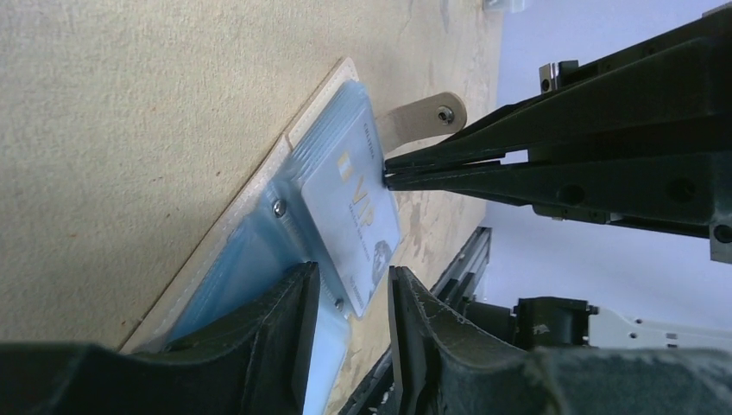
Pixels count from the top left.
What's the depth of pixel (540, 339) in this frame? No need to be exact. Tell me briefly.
About 15 inches from the camera.

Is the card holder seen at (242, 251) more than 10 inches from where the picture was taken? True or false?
false

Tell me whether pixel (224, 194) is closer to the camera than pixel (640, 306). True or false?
true

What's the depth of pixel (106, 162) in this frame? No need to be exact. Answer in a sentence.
It's 3 inches away.

